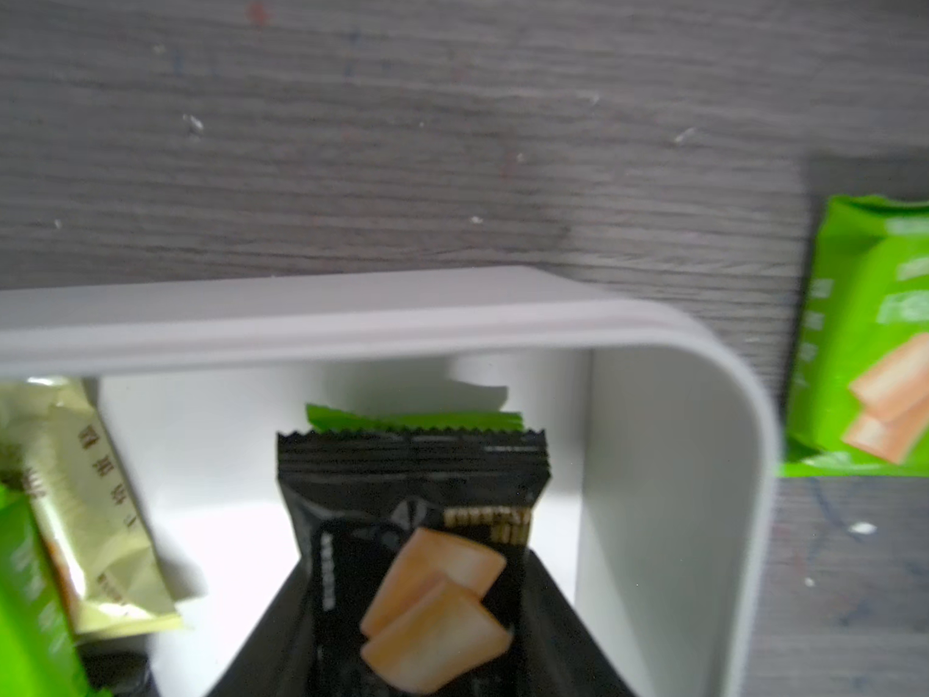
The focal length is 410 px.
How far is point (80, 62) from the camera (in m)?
0.088
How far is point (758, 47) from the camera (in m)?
0.095
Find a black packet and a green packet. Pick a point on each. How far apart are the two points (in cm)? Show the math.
Black packet: at (409, 507), depth ≈ 6.9 cm
Green packet: at (885, 378), depth ≈ 9.9 cm
Gap across the image ≈ 11.8 cm
Depth gap = 9.9 - 6.9 = 3.0 cm
Total distance = sqrt(gap across the image^2 + depth gap^2) = sqrt(11.8^2 + 3.0^2) = 12.2 cm
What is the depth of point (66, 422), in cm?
9.7
